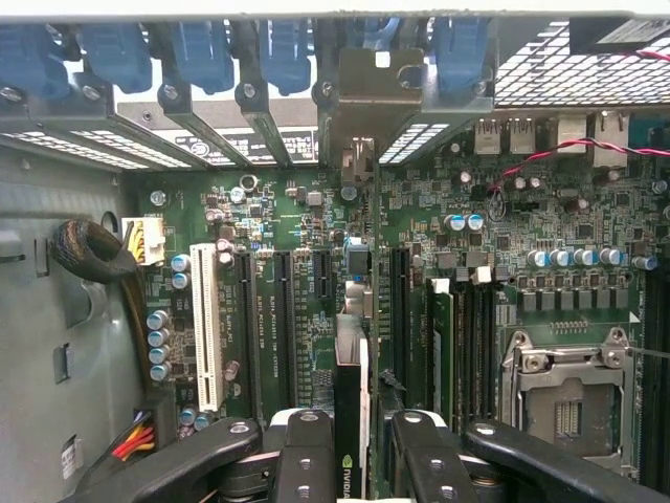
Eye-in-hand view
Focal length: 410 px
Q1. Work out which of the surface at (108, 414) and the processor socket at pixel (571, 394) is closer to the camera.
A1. The surface at (108, 414).

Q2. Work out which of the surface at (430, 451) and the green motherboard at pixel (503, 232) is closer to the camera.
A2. The surface at (430, 451).

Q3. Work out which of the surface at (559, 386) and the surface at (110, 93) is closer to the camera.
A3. The surface at (110, 93).

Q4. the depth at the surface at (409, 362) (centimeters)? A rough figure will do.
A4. About 22 centimetres.

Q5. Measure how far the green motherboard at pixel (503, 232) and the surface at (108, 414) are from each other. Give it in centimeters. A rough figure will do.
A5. About 22 centimetres.

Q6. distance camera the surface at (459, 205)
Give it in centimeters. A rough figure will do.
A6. About 22 centimetres.

